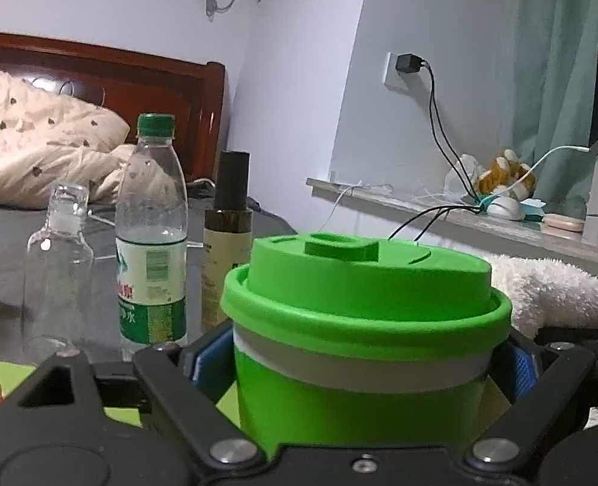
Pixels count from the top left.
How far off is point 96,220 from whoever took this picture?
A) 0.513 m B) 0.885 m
B) 0.885 m
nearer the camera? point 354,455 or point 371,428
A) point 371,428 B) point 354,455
B) point 354,455
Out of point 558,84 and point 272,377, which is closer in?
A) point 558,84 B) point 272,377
B) point 272,377
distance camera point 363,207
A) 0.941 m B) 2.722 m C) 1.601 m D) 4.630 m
A) 0.941 m
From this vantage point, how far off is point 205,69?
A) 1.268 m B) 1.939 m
B) 1.939 m
